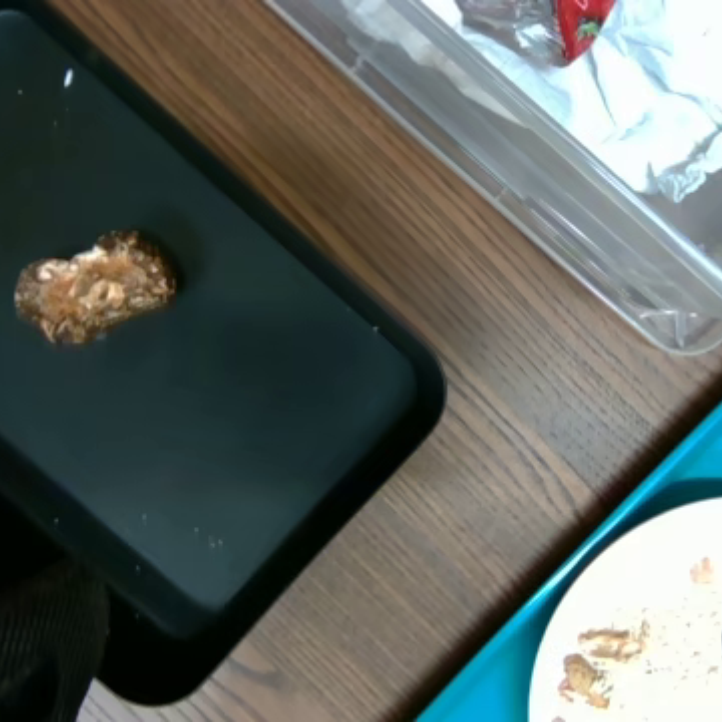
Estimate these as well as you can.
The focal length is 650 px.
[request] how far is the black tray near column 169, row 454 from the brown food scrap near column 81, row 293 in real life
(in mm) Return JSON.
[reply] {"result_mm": 80}
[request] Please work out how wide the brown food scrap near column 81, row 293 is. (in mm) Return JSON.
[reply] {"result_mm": 33}
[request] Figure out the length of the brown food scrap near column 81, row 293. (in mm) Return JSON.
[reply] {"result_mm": 65}
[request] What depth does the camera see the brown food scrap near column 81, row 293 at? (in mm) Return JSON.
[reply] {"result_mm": 272}
